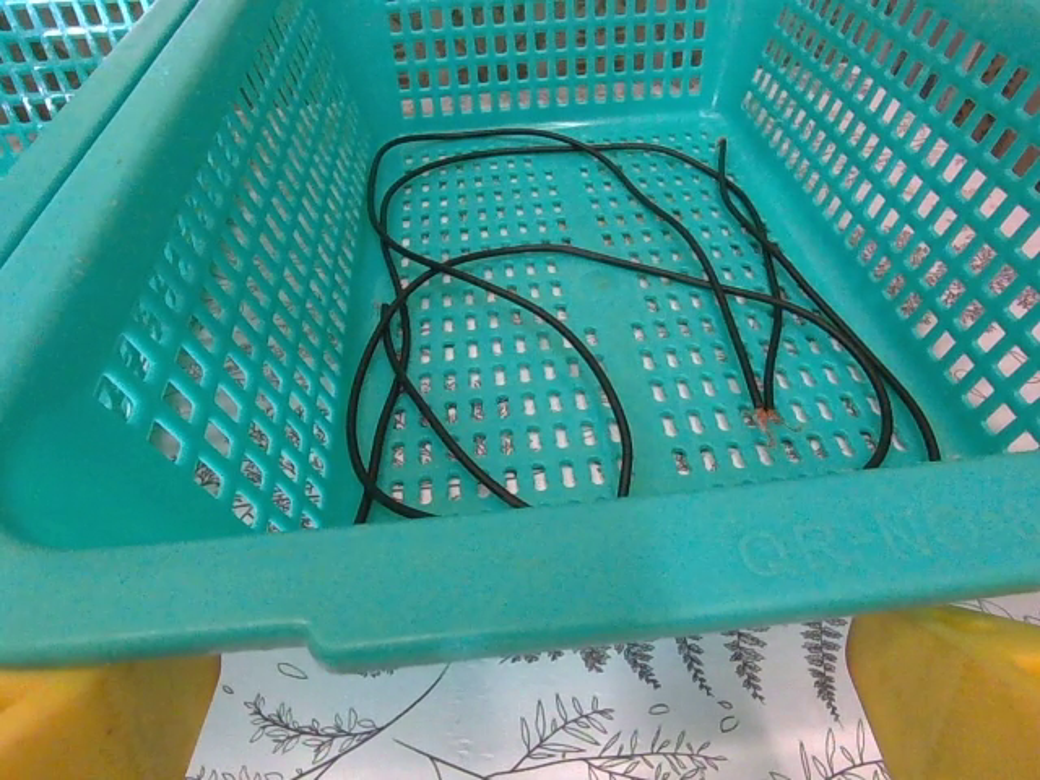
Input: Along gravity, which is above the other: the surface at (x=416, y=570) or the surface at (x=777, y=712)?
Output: the surface at (x=416, y=570)
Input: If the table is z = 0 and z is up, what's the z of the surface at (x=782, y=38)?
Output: 2.0 inches
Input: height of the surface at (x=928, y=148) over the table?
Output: 2.3 inches
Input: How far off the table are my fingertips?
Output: 3.0 inches
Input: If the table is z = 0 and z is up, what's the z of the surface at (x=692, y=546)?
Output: 4.1 inches
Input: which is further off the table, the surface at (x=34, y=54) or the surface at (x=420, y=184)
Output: the surface at (x=34, y=54)
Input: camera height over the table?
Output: 6.7 inches
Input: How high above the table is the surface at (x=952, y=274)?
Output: 1.5 inches
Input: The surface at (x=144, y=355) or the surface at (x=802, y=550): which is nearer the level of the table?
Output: the surface at (x=144, y=355)
